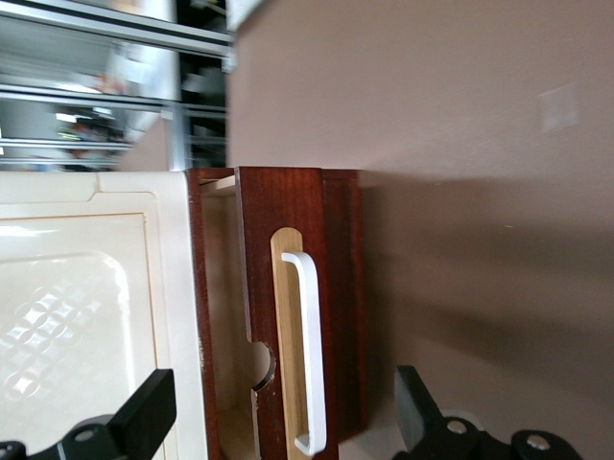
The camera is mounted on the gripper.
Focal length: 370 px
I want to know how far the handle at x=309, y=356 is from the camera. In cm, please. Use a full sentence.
From the viewpoint of this photo, the handle at x=309, y=356 is 28.8 cm away.
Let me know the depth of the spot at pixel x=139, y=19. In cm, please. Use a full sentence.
The scene depth at the spot at pixel x=139, y=19 is 68.4 cm.
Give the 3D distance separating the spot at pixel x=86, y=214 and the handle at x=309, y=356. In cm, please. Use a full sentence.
A straight line from the spot at pixel x=86, y=214 to the handle at x=309, y=356 would be 22.2 cm long.
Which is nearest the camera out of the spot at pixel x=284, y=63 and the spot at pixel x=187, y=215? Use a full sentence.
In the depth comparison of the spot at pixel x=284, y=63 and the spot at pixel x=187, y=215, the closer one is the spot at pixel x=187, y=215.
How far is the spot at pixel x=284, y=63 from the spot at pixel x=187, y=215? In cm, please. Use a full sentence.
The Euclidean distance from the spot at pixel x=284, y=63 to the spot at pixel x=187, y=215 measures 33.6 cm.
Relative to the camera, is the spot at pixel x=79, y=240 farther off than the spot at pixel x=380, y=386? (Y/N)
N
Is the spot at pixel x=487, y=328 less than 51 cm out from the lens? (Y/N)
Y
